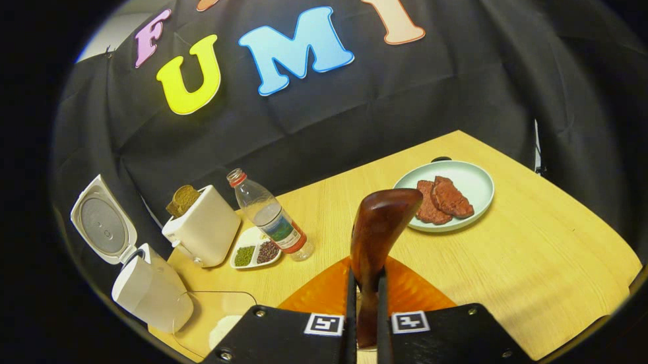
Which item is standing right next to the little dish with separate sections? The bottle with the red cap
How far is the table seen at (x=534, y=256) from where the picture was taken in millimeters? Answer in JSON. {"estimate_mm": 159}
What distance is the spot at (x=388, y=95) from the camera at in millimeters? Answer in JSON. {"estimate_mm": 671}
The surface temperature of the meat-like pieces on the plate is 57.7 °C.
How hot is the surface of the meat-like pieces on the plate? Their surface temperature is 57.7 °C.
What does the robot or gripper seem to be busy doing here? It seems to be holding a glossy brown object over a table set with food.
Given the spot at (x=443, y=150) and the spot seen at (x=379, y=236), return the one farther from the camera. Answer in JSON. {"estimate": "spot at (x=443, y=150)"}
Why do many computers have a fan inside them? The fan moves air through the computer to keep its parts from overheating.
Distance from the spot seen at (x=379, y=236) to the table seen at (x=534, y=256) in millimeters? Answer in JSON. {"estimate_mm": 269}
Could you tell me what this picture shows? A gripper holds a shiny brown object above a wooden table with a plate of meat-like pieces, a bottle, a small divided dish, a toaster with bread and an open white container, with colorful letters on a black cloth behind.
